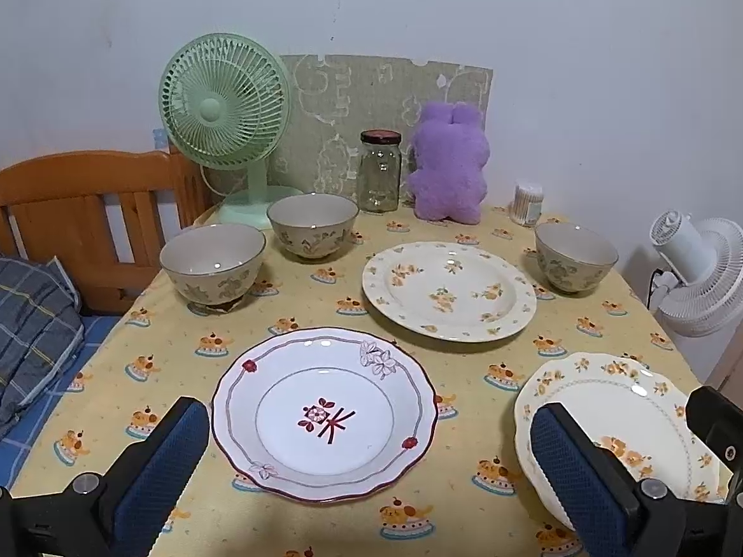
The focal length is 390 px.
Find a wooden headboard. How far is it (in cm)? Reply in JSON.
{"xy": [51, 195], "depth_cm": 73.4}
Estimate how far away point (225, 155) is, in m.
0.530
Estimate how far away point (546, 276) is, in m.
0.534
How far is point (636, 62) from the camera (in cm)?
57.1
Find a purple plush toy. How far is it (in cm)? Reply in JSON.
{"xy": [451, 147], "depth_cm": 62.5}
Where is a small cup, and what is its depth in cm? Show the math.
Position in the image: (320, 233)
Edge pixels: (272, 225), (351, 225)
Apparent size = 351 − 272 = 79 px
True size ≈ 10.1 cm
Distance from the camera = focal length × true size / apparent size = 390 × 10.1 / 79 = 49.9 cm
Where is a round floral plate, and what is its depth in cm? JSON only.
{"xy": [324, 414], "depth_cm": 31.4}
